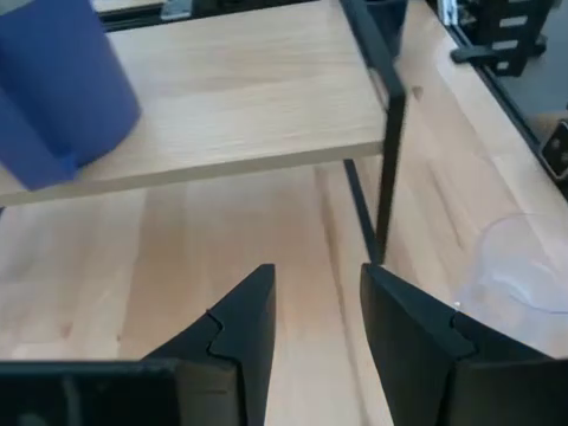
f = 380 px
Input: If I'm looking through this camera, how far away is the spot at (357, 71)?
Output: approx. 27.4cm
Input: In the actual world, the spot at (292, 224) is how far from the spot at (211, 231)?
Output: approx. 8.2cm
Input: For the spot at (8, 244) and the spot at (14, 146), which is farther from the camera?
Output: the spot at (8, 244)
